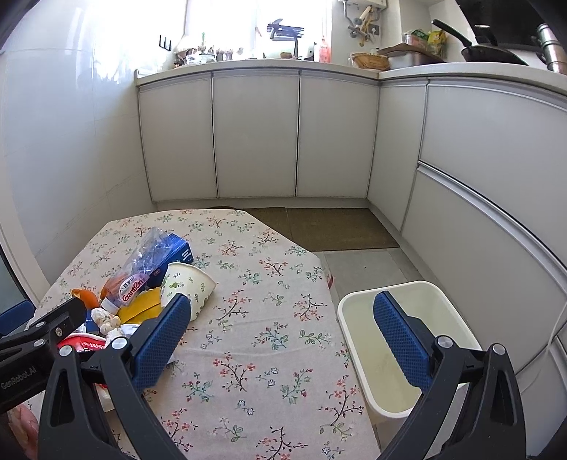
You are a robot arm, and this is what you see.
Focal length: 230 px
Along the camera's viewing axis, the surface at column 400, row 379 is 39.0 cm out.
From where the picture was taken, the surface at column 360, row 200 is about 121.1 cm away.
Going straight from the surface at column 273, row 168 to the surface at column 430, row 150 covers 72.1 cm.
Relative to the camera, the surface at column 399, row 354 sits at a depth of 7.6 cm.
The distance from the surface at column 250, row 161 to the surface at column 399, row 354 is 106.3 cm.
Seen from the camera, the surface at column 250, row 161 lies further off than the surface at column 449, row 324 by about 74.5 cm.
